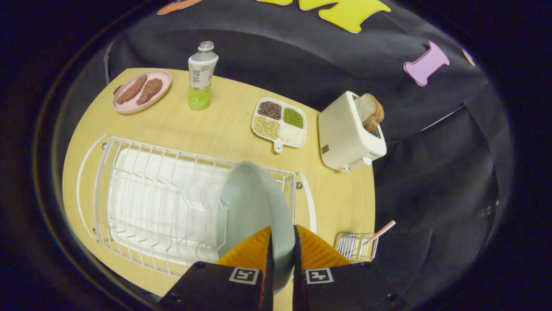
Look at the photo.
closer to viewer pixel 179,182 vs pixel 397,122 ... Pixel 179,182.
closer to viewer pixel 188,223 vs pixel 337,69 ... Pixel 188,223.
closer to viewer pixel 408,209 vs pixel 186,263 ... Pixel 186,263.
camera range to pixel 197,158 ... 31.4 cm.
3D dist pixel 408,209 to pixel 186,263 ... 97.8 cm.
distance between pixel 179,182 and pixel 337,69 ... 61.7 cm.
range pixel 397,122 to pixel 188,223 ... 97.1 cm.
